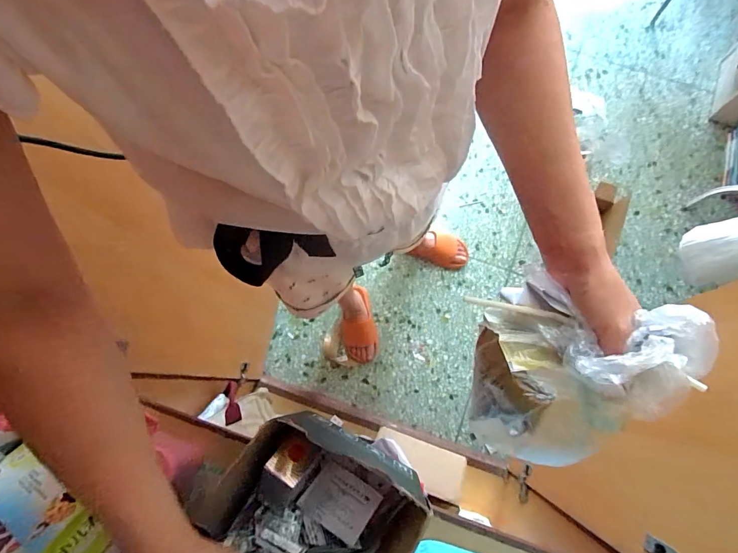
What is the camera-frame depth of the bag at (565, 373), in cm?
33.4
